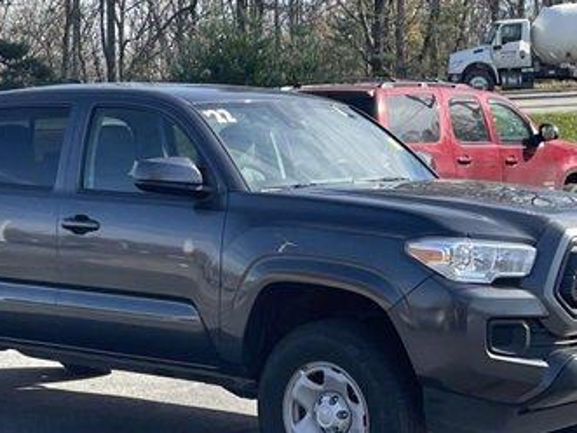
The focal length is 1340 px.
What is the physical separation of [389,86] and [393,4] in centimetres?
3326

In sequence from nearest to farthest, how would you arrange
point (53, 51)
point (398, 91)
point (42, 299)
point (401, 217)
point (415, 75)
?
1. point (401, 217)
2. point (42, 299)
3. point (398, 91)
4. point (415, 75)
5. point (53, 51)

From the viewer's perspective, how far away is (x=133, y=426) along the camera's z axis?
771 centimetres

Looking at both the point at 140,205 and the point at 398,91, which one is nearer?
the point at 140,205

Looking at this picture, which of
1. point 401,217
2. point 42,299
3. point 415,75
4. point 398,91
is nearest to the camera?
point 401,217

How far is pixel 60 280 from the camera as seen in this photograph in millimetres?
6885

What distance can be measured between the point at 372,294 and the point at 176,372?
1.29 metres

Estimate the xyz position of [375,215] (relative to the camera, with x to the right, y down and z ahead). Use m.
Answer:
(0.38, 0.00, 5.88)

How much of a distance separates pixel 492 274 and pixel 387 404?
2.32ft

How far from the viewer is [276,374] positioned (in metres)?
6.07

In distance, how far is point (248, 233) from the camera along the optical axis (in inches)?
243

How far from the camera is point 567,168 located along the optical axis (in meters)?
14.7

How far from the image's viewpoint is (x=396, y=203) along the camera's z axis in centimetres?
599

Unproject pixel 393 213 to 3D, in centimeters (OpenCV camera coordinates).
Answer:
(45, -1, 586)

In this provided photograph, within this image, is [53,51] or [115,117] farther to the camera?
[53,51]

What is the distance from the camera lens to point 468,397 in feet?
18.5

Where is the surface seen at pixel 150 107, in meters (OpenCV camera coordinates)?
(-0.71, -0.56, 6.89)

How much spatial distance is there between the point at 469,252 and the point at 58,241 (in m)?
2.30

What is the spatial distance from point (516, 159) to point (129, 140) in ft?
24.4

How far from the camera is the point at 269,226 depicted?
612 cm

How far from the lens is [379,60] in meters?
43.2

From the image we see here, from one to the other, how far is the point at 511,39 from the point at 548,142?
27857 mm

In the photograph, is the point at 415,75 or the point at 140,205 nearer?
the point at 140,205
